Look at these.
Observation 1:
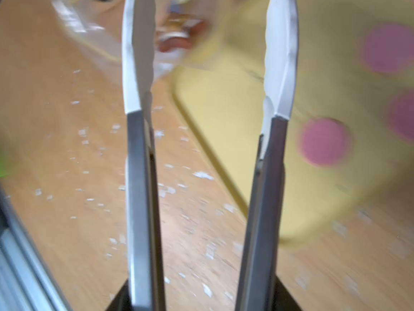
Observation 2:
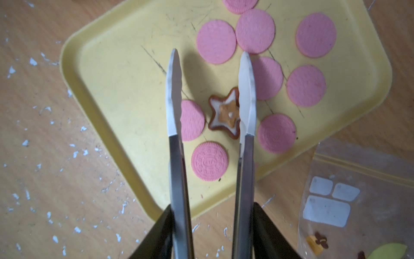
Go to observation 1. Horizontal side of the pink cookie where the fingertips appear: left
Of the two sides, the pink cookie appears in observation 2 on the right.
